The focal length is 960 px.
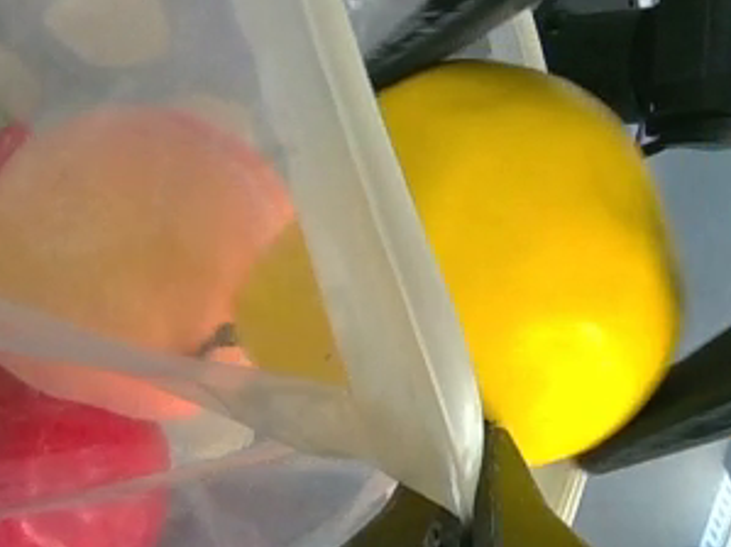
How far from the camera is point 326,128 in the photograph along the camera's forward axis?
4.97 inches

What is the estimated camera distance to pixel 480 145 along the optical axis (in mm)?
141

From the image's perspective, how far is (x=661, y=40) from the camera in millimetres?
468

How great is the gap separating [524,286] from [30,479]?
0.148 meters

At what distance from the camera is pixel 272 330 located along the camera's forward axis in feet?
0.514

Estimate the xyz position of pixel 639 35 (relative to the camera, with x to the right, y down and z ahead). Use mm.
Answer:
(142, -124, 491)

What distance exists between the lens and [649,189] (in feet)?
0.496

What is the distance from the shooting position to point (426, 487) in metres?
0.118

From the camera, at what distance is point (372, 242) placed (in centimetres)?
12.4

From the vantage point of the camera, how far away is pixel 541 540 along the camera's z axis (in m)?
0.098

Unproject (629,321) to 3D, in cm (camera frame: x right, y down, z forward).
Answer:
(4.0, 0.7, 14.2)

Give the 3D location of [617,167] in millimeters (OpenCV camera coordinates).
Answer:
(39, -17, 147)

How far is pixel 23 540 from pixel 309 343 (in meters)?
0.128

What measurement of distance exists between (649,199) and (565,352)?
0.030 m

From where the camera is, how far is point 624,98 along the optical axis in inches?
19.75
